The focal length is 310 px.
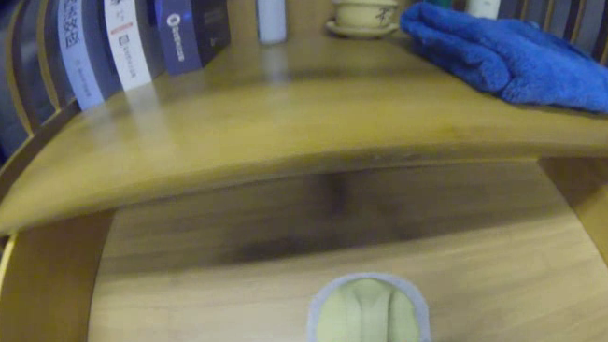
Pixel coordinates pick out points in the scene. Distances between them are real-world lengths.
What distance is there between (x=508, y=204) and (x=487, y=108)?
0.15 meters

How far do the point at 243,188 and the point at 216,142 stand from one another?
6.26 inches

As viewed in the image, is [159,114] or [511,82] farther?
[159,114]

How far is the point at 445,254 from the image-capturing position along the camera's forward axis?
0.22m

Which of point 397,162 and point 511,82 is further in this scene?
point 511,82

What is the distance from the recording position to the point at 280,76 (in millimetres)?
220

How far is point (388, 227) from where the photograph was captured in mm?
245

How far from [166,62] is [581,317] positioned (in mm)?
454

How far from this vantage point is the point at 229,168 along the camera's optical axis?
0.428 ft

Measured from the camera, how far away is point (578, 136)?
14.5 centimetres

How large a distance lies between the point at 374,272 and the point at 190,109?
183mm

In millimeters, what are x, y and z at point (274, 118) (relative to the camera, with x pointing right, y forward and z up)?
(-17, 161, 33)

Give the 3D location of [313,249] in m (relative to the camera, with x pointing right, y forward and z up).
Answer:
(0.006, 0.234, -0.071)

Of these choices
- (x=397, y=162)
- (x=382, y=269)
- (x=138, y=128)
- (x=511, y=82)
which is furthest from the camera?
(x=382, y=269)

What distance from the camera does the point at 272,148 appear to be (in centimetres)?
13.6

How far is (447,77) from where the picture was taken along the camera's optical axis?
0.21 meters

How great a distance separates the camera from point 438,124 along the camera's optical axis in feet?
0.48

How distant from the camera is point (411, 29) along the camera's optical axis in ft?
0.82

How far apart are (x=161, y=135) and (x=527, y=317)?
0.947ft

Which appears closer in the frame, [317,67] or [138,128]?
[138,128]

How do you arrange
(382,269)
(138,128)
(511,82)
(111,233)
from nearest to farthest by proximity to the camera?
(511,82), (138,128), (382,269), (111,233)

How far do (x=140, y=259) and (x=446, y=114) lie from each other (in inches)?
10.97

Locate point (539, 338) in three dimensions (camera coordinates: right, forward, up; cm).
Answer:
(17.0, 14.0, -13.3)
